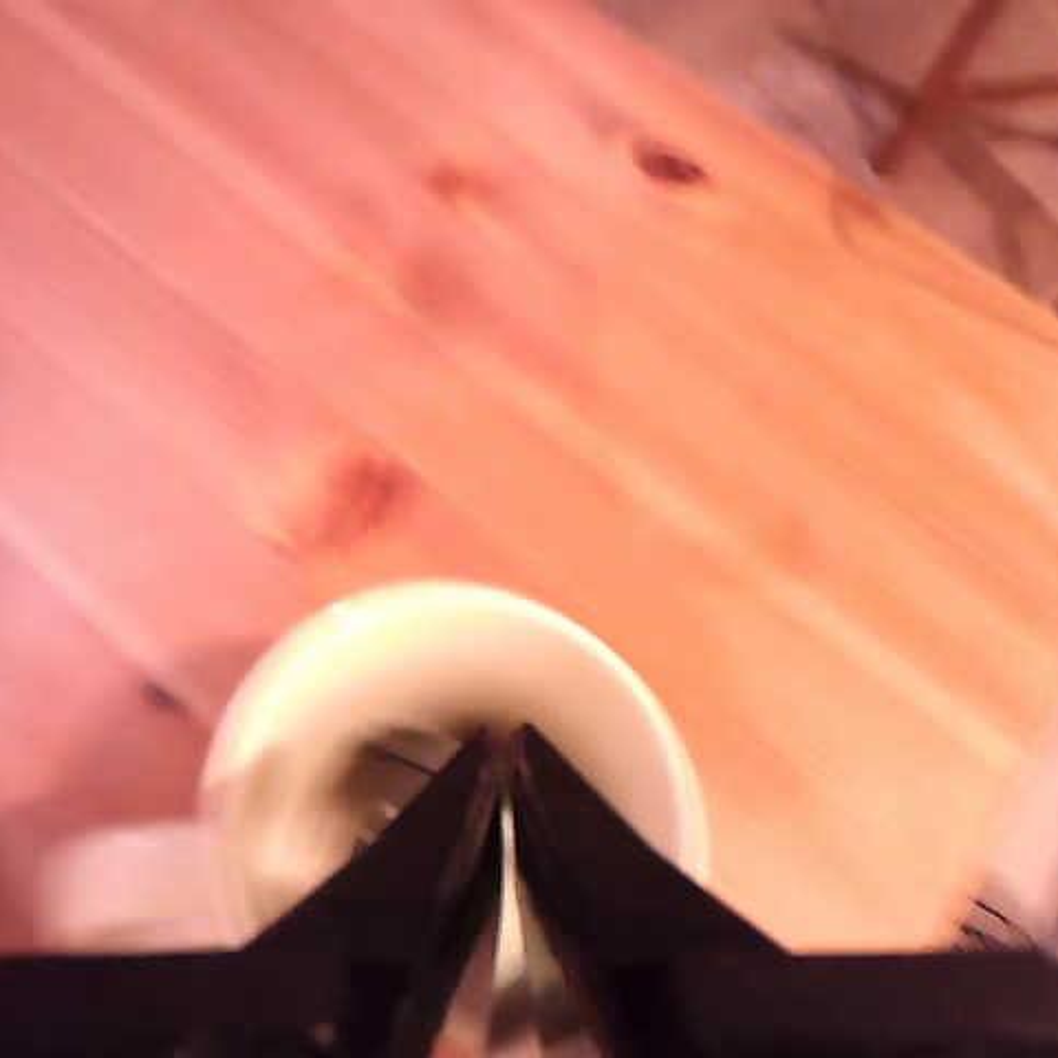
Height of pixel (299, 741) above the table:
6.4 cm
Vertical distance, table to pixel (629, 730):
7.3 cm
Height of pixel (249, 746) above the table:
7.9 cm
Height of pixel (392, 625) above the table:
7.5 cm
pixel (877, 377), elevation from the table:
0.0 cm
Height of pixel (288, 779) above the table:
6.3 cm
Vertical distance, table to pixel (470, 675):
5.8 cm
